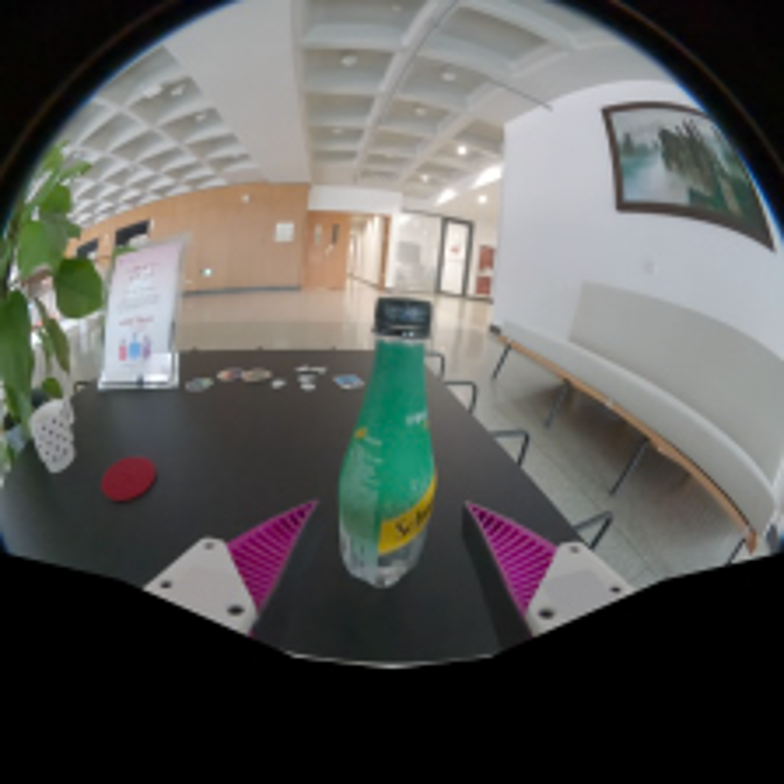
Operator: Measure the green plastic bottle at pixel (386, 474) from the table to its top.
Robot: Its top is 20.7 cm up.
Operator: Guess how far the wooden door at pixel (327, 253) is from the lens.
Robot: Roughly 663.0 cm from the viewpoint.
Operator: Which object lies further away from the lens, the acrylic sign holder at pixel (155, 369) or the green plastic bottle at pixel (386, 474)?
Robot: My answer is the acrylic sign holder.
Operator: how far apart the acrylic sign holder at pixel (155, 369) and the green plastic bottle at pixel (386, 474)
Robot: Looks like 58.5 cm.
